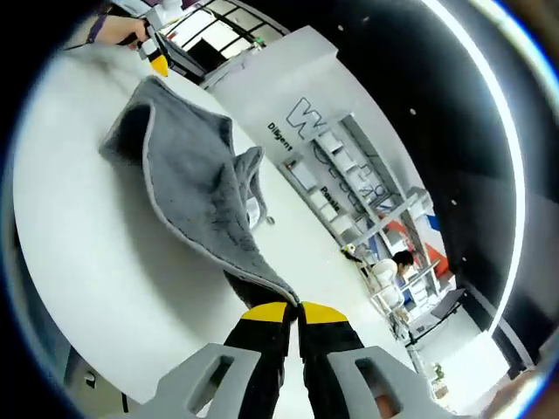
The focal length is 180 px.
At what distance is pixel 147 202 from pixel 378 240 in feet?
11.808

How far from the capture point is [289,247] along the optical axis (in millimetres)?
420

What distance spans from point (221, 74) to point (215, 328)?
2.911m

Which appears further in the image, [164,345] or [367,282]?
[367,282]

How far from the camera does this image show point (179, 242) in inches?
6.34

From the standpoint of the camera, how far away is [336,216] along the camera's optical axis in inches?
107.49

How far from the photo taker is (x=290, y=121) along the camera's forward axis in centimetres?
257.7

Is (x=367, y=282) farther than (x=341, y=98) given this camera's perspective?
No

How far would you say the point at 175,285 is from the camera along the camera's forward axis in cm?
12.6

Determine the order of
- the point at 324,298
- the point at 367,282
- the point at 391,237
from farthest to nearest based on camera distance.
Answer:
the point at 391,237, the point at 367,282, the point at 324,298

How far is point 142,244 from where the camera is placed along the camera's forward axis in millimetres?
118

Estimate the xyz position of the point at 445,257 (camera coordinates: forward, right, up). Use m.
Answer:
(3.568, 4.207, -1.092)

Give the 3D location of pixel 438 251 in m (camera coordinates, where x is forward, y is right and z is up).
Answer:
(3.503, 3.743, -0.868)

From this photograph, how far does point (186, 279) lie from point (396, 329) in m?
1.460

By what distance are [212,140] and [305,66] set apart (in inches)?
112.79

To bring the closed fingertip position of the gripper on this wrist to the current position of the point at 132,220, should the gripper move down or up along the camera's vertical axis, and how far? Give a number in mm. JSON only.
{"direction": "up", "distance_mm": 53}

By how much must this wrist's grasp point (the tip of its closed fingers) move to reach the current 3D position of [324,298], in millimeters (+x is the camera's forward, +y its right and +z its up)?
(259, 66, -128)

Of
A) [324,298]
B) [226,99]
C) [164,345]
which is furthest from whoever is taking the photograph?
[226,99]

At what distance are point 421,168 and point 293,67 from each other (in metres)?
2.904

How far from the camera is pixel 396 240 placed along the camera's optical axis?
8.775 feet

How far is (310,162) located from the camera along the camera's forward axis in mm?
2794

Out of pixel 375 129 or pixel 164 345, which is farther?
pixel 375 129

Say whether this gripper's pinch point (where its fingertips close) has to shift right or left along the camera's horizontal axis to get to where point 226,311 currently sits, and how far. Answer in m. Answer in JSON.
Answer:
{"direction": "left", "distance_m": 0.073}

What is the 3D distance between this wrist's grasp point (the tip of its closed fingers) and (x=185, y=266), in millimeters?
113

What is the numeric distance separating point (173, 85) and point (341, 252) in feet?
4.077

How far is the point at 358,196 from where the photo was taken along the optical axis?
239.8 cm

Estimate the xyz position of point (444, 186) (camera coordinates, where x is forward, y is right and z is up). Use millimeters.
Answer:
(2487, 2843, 582)
